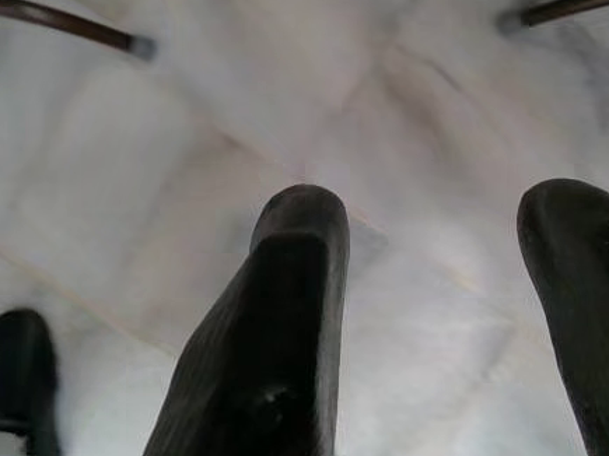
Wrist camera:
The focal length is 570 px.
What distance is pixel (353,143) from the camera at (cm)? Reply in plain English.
66.7 cm.
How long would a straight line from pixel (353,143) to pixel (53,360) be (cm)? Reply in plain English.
Roughly 41.6 cm.
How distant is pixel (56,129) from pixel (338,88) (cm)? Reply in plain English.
~32.9 cm
